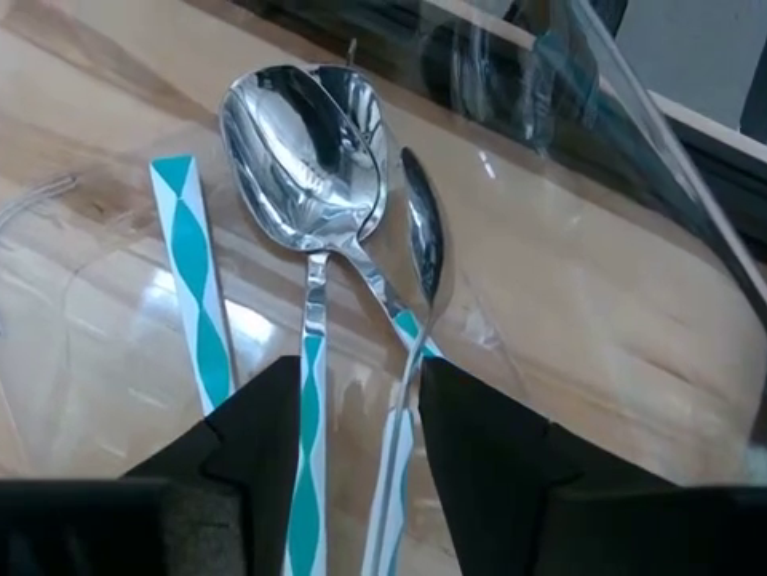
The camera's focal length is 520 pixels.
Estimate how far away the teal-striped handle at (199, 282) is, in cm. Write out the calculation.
Real size ~ 1.2 cm
Edges: (176, 287), (216, 279)
Size in the image = sqrt((216 - 176)**2 + (287 - 279)**2) = 41 px
Depth = focal length * real size / size in the image = 520 * 1.2 / 41 = 15.2 cm
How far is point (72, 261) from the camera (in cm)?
15.9
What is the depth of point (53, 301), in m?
0.157
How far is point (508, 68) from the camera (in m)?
0.165
